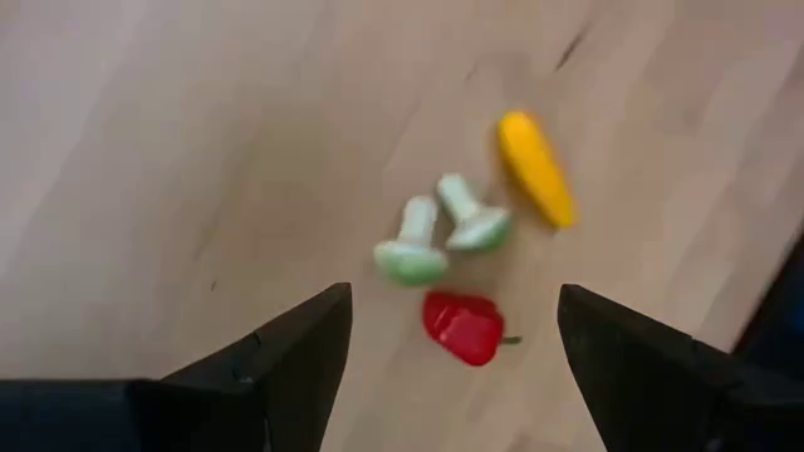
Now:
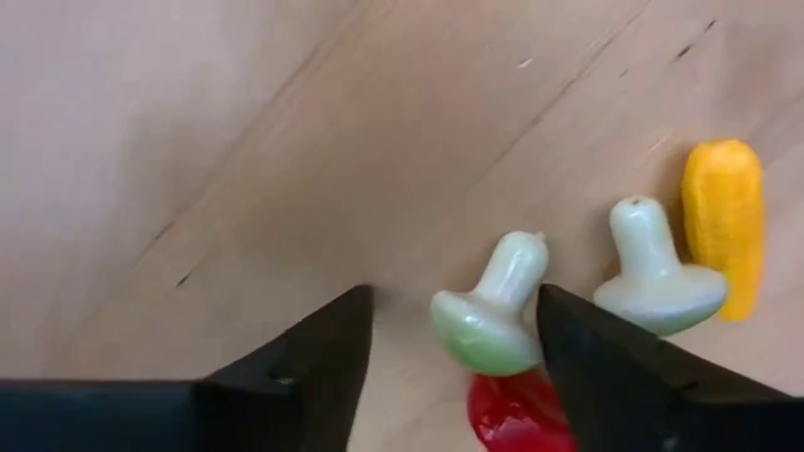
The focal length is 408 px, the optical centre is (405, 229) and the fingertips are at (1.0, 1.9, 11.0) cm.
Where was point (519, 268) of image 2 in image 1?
[421, 215]
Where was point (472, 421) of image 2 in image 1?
[430, 332]
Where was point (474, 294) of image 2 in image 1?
[398, 238]
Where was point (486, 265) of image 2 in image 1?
[404, 222]
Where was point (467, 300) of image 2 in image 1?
[394, 239]
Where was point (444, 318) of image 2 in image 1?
[383, 258]
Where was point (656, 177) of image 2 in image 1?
[487, 146]
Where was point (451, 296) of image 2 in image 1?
[384, 240]
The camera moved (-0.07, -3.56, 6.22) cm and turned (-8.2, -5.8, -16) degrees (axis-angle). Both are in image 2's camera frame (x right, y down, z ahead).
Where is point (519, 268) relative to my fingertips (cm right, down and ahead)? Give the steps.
Same point in image 1: (421, 215)
Lens distortion: small
Without the rotation = (421, 215) rotated by (8.2, 5.8, 16) degrees = (474, 167)
Disparity in y = 167 − 268 = -101 px
Pixels from centre = 167 − 229 = -62 px
Depth = (focal length × move down − pixels from centre × move ahead) / disparity = (408 × (-3.56) − (-62) × 6.22) / (-101) = (-1452.48 − (-385.64)) / (-101) = -1066.84 / (-101) = 10.6 cm
Right of the camera = (x − centre x) × depth / focal length = (519 − 405) × 10.6 / 408 = 3.0 cm
Down from the camera = (y − centre y) × depth / focal length = (268 − 229) × 10.6 / 408 = 1.0 cm
Offset = (right, down, depth) − fingertips = (3.0, 1.0, 10.6) − (1.0, 1.9, 11.0) = (2.0, -0.9, -0.4) cm
Between the fingers? maybe
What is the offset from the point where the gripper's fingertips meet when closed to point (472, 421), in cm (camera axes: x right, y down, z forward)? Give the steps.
Same point in image 1: (430, 332)
Lens distortion: small
Without the rotation = (430, 332) rotated by (8.2, 5.8, 16) degrees = (449, 281)
Disparity in y = 281 − 421 = -140 px
Pixels from centre = 281 − 229 = 52 px
Depth = (focal length × move down − pixels from centre × move ahead) / disparity = (408 × (-3.56) − 52 × 6.22) / (-140) = (-1452.48 − 323.44) / (-140) = -1775.92 / (-140) = 12.7 cm
Right of the camera = (x − centre x) × depth / focal length = (472 − 405) × 12.7 / 408 = 2.1 cm
Down from the camera = (y − centre y) × depth / focal length = (421 − 229) × 12.7 / 408 = 6.0 cm
Offset = (right, down, depth) − fingertips = (2.1, 6.0, 12.7) − (1.0, 1.9, 11.0) = (1.1, 4.1, 1.7) cm
Between the fingers? no
